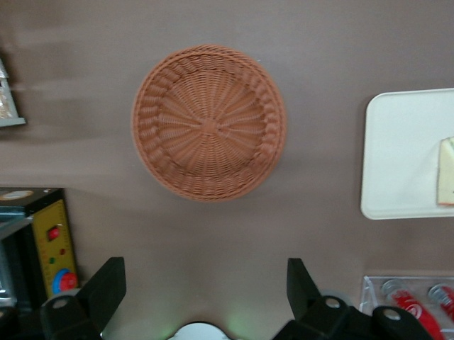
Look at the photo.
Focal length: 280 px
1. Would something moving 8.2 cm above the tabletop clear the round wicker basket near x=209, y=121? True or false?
true
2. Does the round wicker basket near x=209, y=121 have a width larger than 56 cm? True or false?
false
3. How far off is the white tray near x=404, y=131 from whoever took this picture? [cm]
55.1 cm
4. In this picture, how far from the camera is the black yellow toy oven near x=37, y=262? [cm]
54.2 cm
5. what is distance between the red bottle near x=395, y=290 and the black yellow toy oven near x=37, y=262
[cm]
75.9 cm
